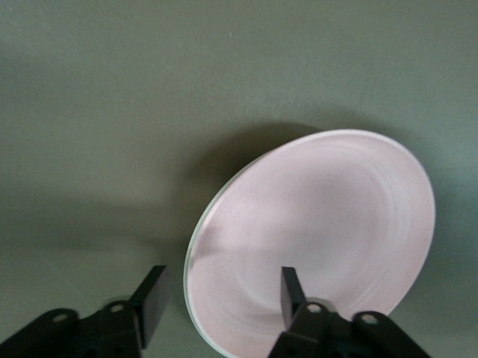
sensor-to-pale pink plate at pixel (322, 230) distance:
22.2 centimeters
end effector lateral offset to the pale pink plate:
7.2 centimeters to the right
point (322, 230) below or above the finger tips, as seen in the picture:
above
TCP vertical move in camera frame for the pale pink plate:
up
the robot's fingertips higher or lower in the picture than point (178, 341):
higher
